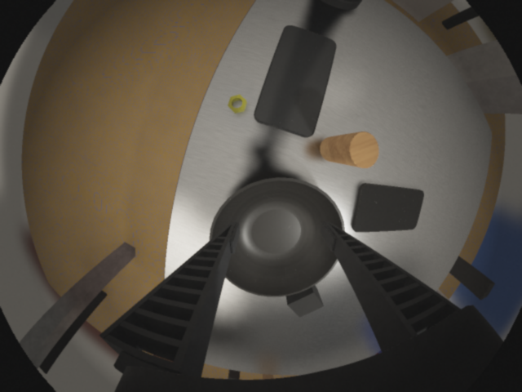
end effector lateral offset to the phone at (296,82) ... right 0.027 m
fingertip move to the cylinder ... right 0.061 m, up 0.050 m, forward 0.036 m
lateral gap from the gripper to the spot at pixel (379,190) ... right 0.151 m
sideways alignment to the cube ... right 0.049 m
